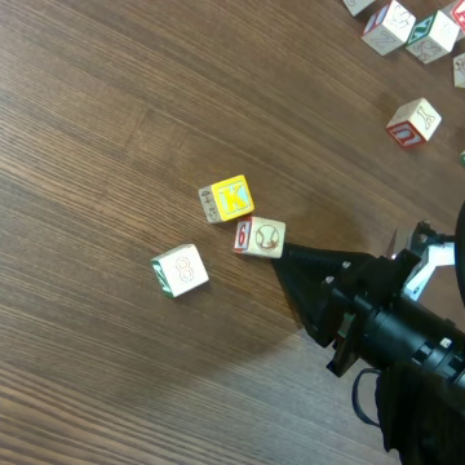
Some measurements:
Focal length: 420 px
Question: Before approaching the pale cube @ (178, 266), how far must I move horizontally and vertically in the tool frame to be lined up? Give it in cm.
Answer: left: 0.7 cm, then down: 8.4 cm

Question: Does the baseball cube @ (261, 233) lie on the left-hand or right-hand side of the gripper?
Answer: right

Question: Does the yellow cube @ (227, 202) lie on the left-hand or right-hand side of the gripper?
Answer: right

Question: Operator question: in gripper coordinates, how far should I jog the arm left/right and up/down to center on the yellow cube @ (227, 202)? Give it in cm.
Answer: right: 3.0 cm, then down: 4.7 cm

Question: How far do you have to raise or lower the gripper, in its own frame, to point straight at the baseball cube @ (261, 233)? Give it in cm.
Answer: down: 7.2 cm

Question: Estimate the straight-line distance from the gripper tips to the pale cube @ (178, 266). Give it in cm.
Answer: 21.1 cm

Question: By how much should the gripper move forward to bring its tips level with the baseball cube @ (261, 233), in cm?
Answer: 22.5 cm

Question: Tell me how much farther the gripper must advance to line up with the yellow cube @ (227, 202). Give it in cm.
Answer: 22.8 cm

